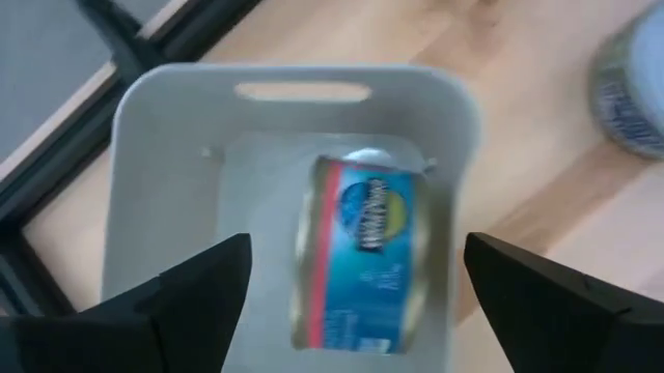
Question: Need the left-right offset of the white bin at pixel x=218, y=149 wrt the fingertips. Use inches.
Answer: 3 to the left

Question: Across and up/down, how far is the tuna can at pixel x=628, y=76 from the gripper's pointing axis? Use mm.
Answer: 126 to the right, 52 up

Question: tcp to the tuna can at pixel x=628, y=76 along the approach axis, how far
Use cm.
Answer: 7

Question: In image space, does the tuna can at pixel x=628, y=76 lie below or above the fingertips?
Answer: above

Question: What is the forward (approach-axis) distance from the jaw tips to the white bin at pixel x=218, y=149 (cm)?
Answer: 10

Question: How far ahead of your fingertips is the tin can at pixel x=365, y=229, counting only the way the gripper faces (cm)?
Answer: 1

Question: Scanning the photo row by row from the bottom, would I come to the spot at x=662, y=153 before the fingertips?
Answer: no

